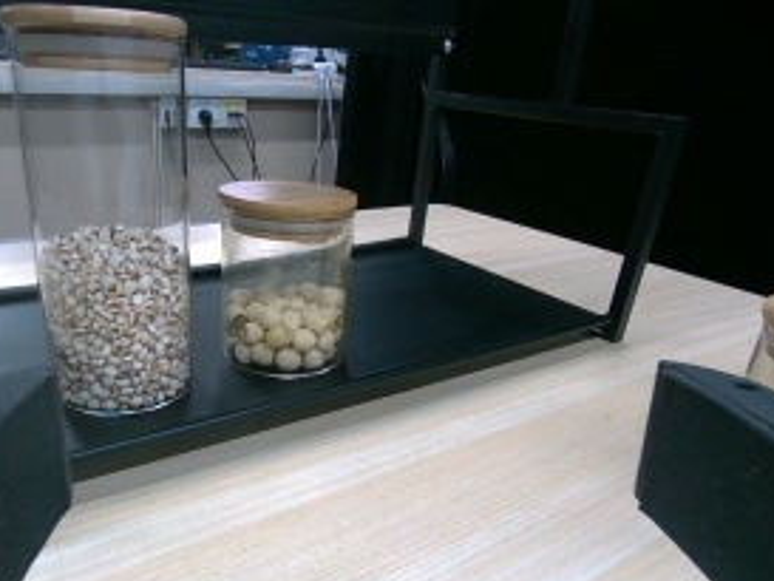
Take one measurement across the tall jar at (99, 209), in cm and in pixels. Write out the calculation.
True span ~ 6.3 cm
Edges: (32, 210), (185, 208)
Span in pixels = sqrt((185 - 32)**2 + (210 - 208)**2) = 153 px
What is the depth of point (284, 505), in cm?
24.5
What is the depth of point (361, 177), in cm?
128.5
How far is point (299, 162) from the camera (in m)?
2.252
